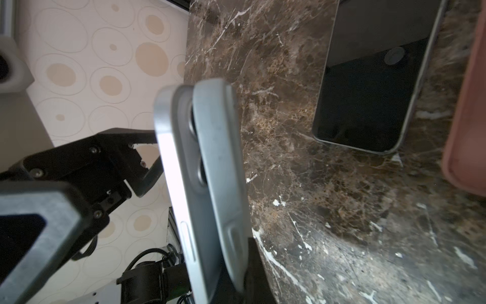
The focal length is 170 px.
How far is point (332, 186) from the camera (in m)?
0.160
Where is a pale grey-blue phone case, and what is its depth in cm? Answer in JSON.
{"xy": [223, 163], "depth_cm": 5.6}
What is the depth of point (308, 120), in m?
0.184
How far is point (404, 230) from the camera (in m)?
0.118
